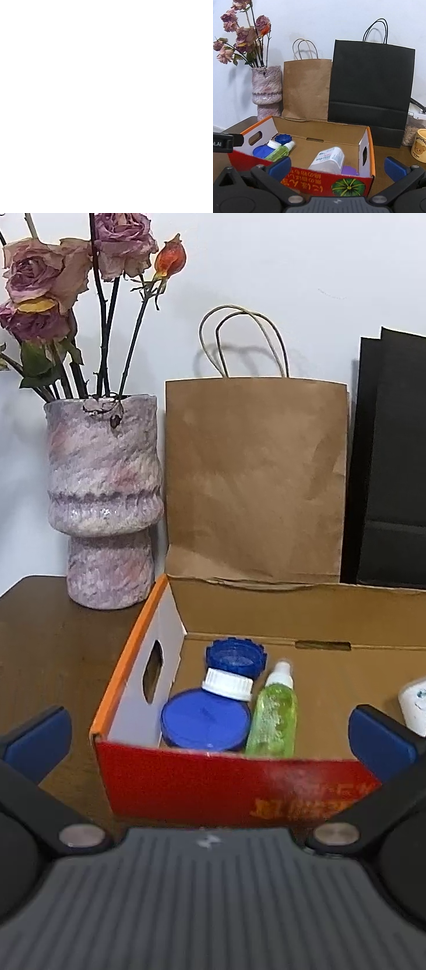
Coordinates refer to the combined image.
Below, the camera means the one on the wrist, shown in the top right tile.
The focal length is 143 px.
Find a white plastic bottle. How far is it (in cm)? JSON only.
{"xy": [329, 158], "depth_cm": 28.1}
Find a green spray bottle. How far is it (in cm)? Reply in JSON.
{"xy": [279, 151], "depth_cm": 33.5}
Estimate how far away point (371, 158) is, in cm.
27.0
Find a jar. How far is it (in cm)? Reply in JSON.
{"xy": [417, 127], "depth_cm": 43.1}
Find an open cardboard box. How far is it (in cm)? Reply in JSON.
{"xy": [330, 184], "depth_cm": 23.4}
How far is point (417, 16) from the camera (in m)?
0.378
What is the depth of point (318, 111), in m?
0.512
